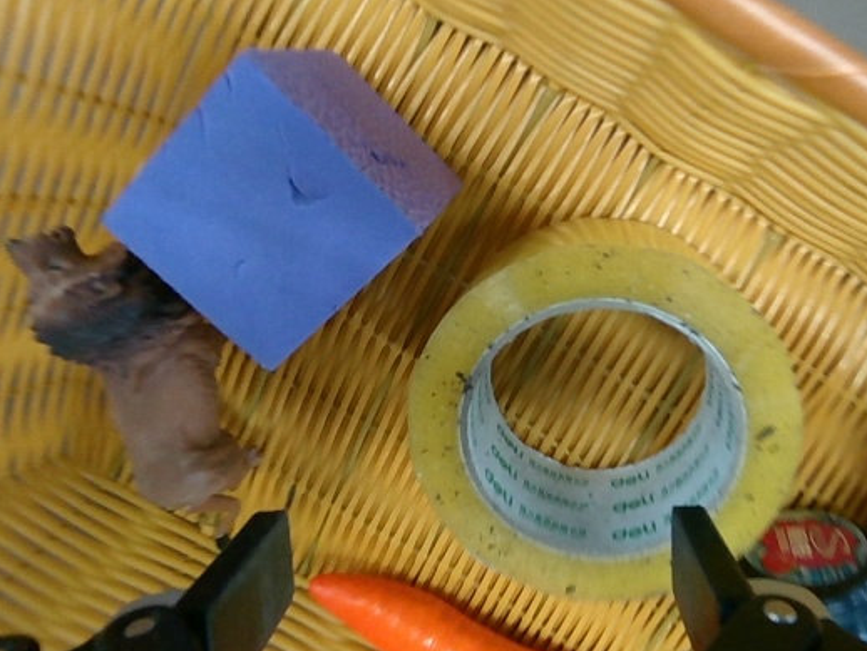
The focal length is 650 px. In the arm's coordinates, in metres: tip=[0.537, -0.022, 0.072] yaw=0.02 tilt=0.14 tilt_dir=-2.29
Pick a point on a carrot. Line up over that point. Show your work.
Carrot: pixel (434, 643)
Where the gripper would land: (513, 401)
Error right in the image ≈ -0.029 m
Error up in the image ≈ -0.087 m
Image right, in the arm's axes = (cos(yaw), sin(yaw)) = (cos(0.02), sin(0.02)) = (1.000, 0.020)
Image up, in the arm's axes = (-sin(yaw), cos(yaw)) = (-0.020, 1.000)
Move = error right × image right + error up × image up = -0.029 × (1.000, 0.020) + (-0.087) × (-0.020, 1.000) = (-0.027, -0.088) m
Target = tip + move = (0.537, -0.022) + (-0.027, -0.088) = (0.510, -0.110) m
Distance to move = √((-0.027)² + (-0.088)²) = 0.092 m
Lined up already (within 0.02 m)? 0.092 ≥ 0.02, so no
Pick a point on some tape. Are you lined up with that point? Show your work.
Tape: pixel (579, 531)
Where the gripper would land: (513, 401)
Error right in the image ≈ 0.024 m
Error up in the image ≈ -0.029 m
Image right, in the arm's axes = (cos(yaw), sin(yaw)) = (cos(0.02), sin(0.02)) = (1.000, 0.020)
Image up, in the arm's axes = (-sin(yaw), cos(yaw)) = (-0.020, 1.000)
Move = error right × image right + error up × image up = 0.024 × (1.000, 0.020) + (-0.029) × (-0.020, 1.000) = (0.025, -0.029) m
Target = tip + move = (0.537, -0.022) + (0.025, -0.029) = (0.562, -0.051) m
Distance to move = √(0.025² + (-0.029)²) = 0.038 m
Lined up (within 0.02 m)? 0.038 ≥ 0.02, so no
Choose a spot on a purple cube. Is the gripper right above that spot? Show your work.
Purple cube: pixel (293, 186)
Where the gripper would land: (513, 401)
Error right in the image ≈ -0.044 m
Error up in the image ≈ 0.083 m
Image right, in the arm's axes = (cos(yaw), sin(yaw)) = (cos(0.02), sin(0.02)) = (1.000, 0.020)
Image up, in the arm's axes = (-sin(yaw), cos(yaw)) = (-0.020, 1.000)
Move = error right × image right + error up × image up = -0.044 × (1.000, 0.020) + 0.083 × (-0.020, 1.000) = (-0.046, 0.082) m
Target = tip + move = (0.537, -0.022) + (-0.046, 0.082) = (0.491, 0.060) m
Distance to move = √((-0.046)² + 0.082²) = 0.094 m
Lined up (within 0.02 m)? 0.094 ≥ 0.02, so no
